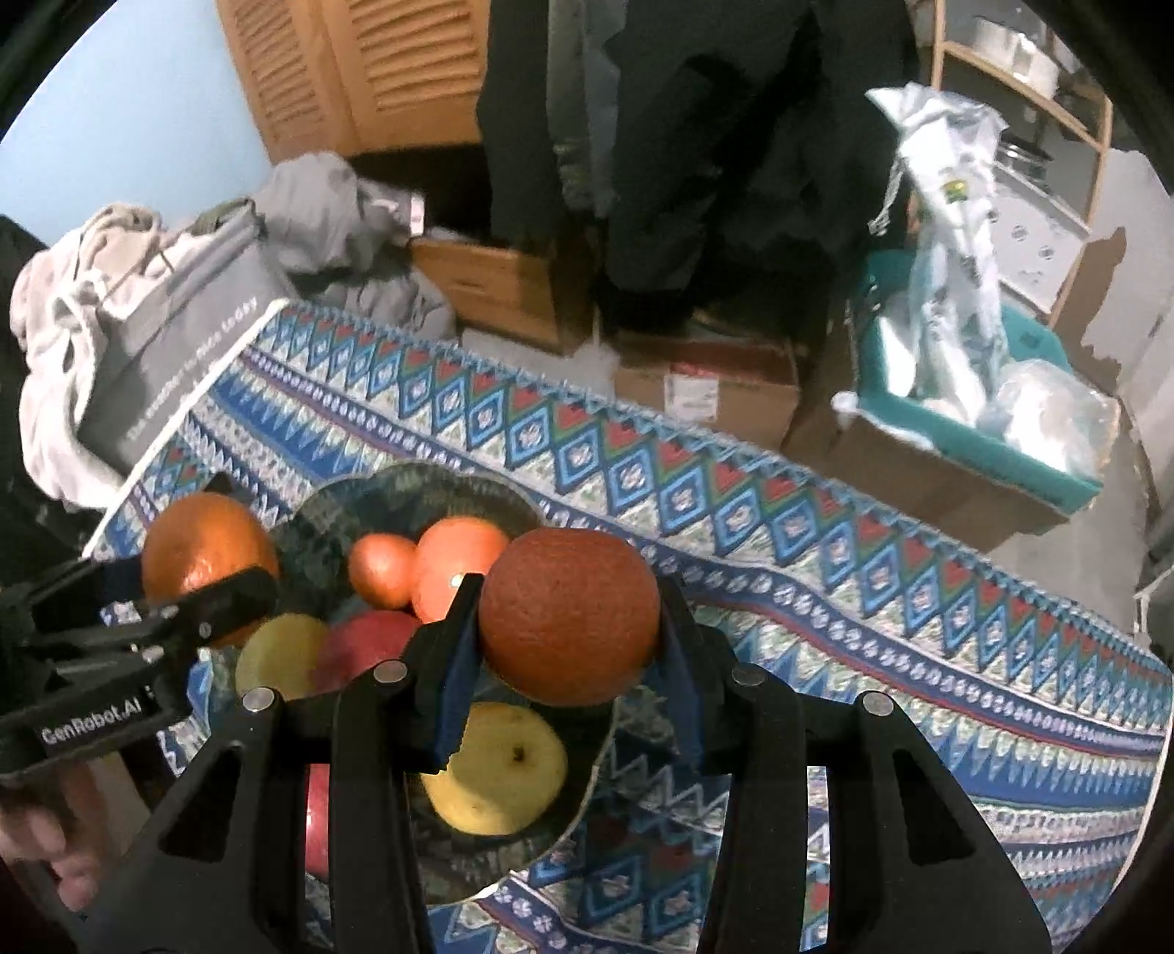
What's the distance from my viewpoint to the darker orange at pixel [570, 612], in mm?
90 millimeters
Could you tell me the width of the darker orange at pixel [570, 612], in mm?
40 millimeters
